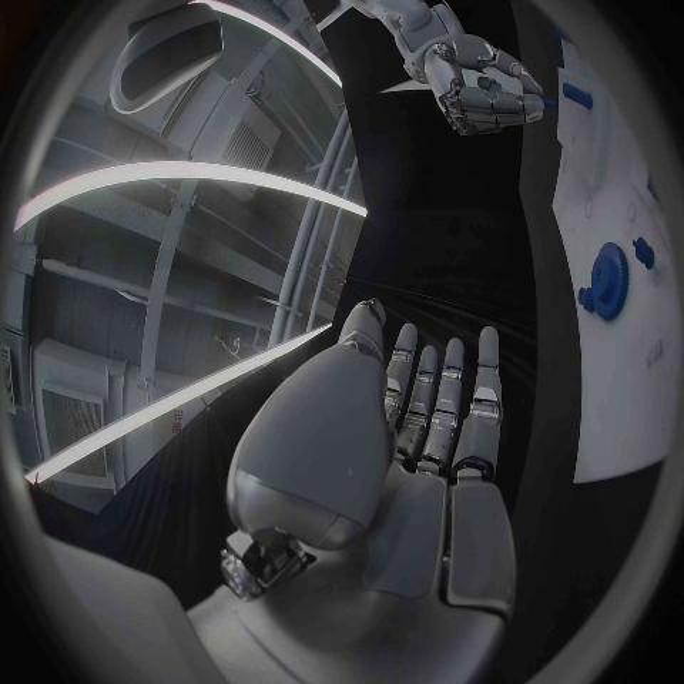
Say the depth of the spot at column 431, row 328. A rough figure will do.

Seen from the camera, the spot at column 431, row 328 lies at a depth of 1.0 m.

how much behind the spot at column 475, row 261 is the spot at column 221, row 274
A rough figure will do.

Taking the spot at column 475, row 261 as the reference, the spot at column 221, row 274 is farther away by 0.9 m.

Depth to the spot at column 381, row 242, please. A rough figure will do.

The scene depth at the spot at column 381, row 242 is 1.6 m.

distance camera the spot at column 305, row 168
A rough figure will do.

The range from the camera to the spot at column 305, row 168 is 2.5 m.

